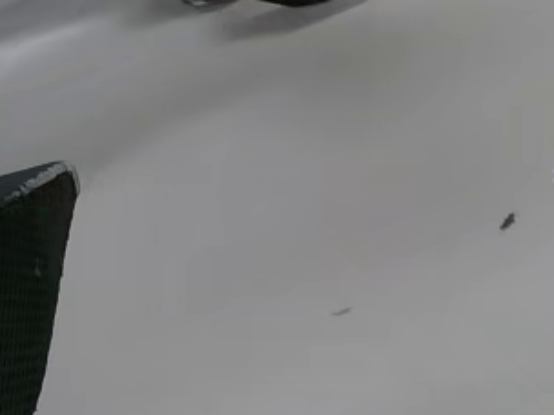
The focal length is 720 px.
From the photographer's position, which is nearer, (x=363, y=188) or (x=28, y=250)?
(x=28, y=250)

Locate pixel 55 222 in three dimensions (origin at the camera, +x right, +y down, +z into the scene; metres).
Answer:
(-0.028, 0.002, 0.091)

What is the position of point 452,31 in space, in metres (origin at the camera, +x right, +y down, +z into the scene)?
(0.072, -0.073, 0.296)

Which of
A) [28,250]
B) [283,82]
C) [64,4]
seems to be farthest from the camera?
[64,4]

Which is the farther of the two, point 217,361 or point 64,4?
point 64,4

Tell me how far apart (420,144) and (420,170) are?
0.012m

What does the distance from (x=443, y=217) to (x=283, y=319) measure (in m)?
0.064

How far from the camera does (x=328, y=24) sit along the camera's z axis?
309mm

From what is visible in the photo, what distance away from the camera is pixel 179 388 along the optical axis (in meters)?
0.224

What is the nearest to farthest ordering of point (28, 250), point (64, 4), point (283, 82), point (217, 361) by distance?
1. point (28, 250)
2. point (217, 361)
3. point (283, 82)
4. point (64, 4)

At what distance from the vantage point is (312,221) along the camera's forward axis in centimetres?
25.2

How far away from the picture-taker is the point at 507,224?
0.240 meters

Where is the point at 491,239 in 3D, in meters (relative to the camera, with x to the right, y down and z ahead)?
(0.069, 0.010, 0.239)

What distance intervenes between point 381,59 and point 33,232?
9.02 inches

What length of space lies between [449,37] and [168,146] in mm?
123

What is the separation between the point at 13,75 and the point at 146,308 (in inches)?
5.71

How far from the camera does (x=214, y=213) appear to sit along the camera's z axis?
25.9 cm

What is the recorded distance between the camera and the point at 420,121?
27.1 centimetres

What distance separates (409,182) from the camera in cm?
25.6

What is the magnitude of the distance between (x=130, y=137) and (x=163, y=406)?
11.3 cm

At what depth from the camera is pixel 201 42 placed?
1.032 ft

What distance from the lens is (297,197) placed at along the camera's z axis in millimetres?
259

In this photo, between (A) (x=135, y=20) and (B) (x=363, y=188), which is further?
(A) (x=135, y=20)
